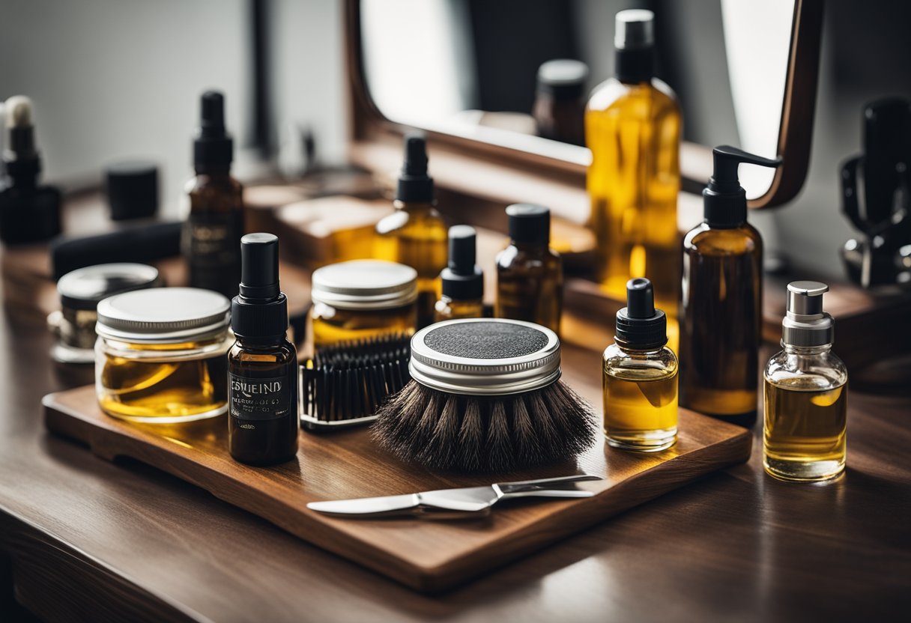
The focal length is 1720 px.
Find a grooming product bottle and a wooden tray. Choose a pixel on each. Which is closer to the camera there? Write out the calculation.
Grooming product bottle: at (634, 168), depth ≈ 99.0 cm
Wooden tray: at (383, 474), depth ≈ 81.4 cm
Comparison: 81.4 < 99.0
Answer: wooden tray
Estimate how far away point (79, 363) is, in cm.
100.7
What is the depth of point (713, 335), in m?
0.865
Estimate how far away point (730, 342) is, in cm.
86.5
